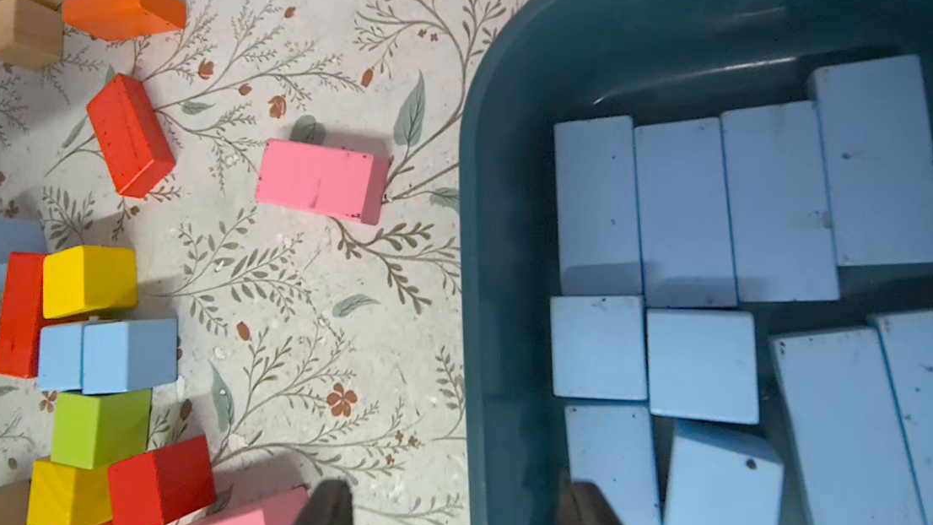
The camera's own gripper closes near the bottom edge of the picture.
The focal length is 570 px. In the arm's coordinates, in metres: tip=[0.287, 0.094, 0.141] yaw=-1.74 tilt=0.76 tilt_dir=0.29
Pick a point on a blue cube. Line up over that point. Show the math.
Blue cube: pixel (701, 343)
Where the gripper would land: (582, 415)
Gap right in the picture: about 0.040 m
Gap up in the picture: about 0.024 m
Picture right, in the arm's axes = (cos(yaw), sin(yaw)) = (cos(-1.74), sin(-1.74)) = (-0.168, -0.986)
Picture up, in the arm's axes = (-sin(yaw), cos(yaw)) = (0.986, -0.168)
Move = gap right * picture right + gap up * picture up = 0.040 * (-0.168, -0.986) + 0.024 * (0.986, -0.168) = (0.017, -0.043) m
Target = tip + move = (0.287, 0.094) + (0.017, -0.043) = (0.304, 0.051) m
Distance to move = sqrt(0.017^2 + (-0.043)^2) = 0.046 m
Lined up to begin with (within 0.02 m)? 0.046 >= 0.02, so no
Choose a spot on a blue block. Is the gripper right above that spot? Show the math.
Blue block: pixel (864, 511)
Where the gripper would land: (582, 415)
Gap right in the picture: about 0.081 m
Gap up in the picture: about -0.021 m
Picture right, in the arm's axes = (cos(yaw), sin(yaw)) = (cos(-1.74), sin(-1.74)) = (-0.168, -0.986)
Picture up, in the arm's axes = (-sin(yaw), cos(yaw)) = (0.986, -0.168)
Move = gap right * picture right + gap up * picture up = 0.081 * (-0.168, -0.986) + (-0.021) * (0.986, -0.168) = (-0.034, -0.076) m
Target = tip + move = (0.287, 0.094) + (-0.034, -0.076) = (0.253, 0.018) m
Distance to move = sqrt((-0.034)^2 + (-0.076)^2) = 0.083 m
Lined up (within 0.02 m)? 0.083 >= 0.02, so no
